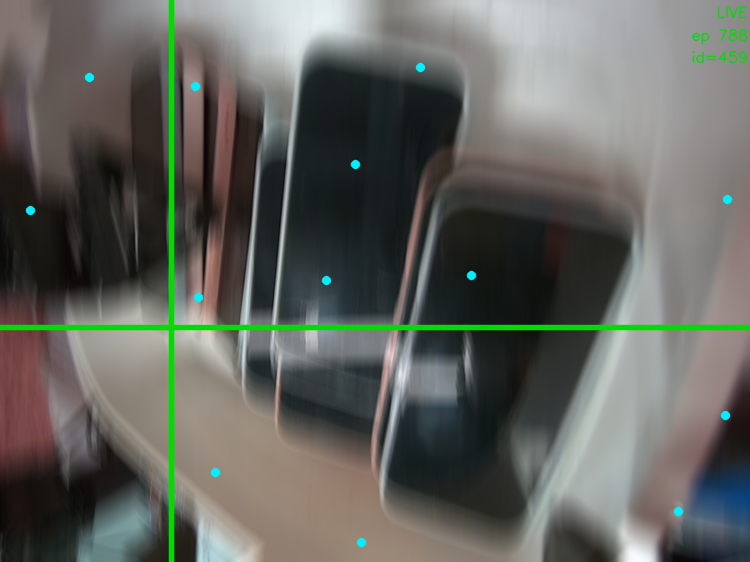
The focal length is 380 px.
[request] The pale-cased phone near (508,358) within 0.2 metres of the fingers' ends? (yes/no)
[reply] yes
